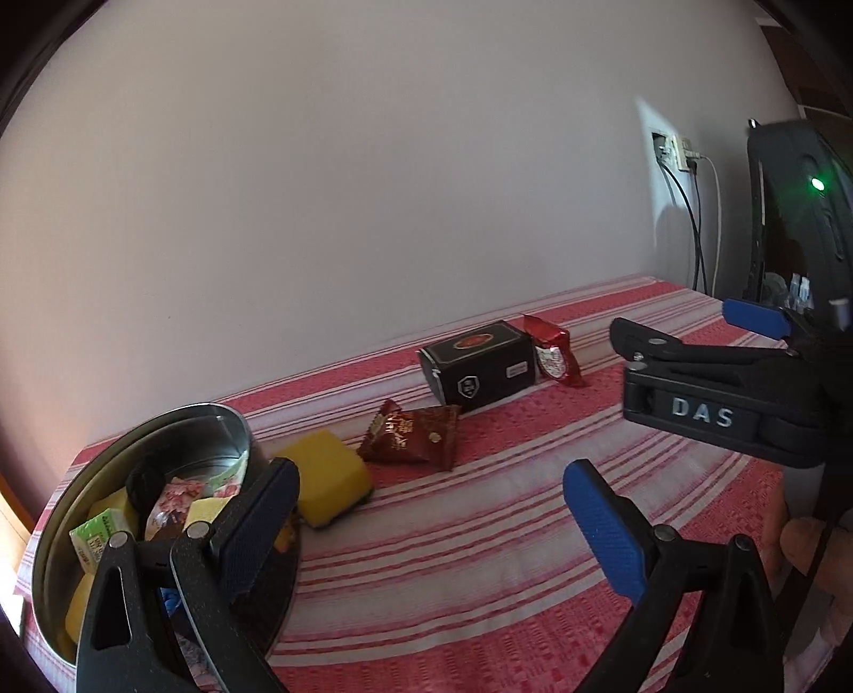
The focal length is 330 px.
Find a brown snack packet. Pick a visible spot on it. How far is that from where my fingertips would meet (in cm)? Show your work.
Where the fingertips would meet: at (428, 451), depth ≈ 13.1 cm
Brown snack packet: at (413, 435), depth ≈ 23.4 cm
Ahead = object depth − fingertip depth = 23.4 − 13.1 = 10.3 cm
Right of the fingertips ≈ -1.1 cm
Down from the fingertips ≈ 1.6 cm
Distance = √(ahead² + right² + down²) = √(10.3² + (-1.1)² + 1.6²) = 10.5 cm
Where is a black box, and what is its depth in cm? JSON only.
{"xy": [481, 370], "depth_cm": 26.5}
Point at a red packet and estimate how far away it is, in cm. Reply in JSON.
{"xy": [553, 354], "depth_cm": 27.2}
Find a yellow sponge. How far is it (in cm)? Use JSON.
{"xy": [328, 479], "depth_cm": 19.7}
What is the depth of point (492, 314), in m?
0.48
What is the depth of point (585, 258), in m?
0.50
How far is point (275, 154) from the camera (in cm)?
31.2
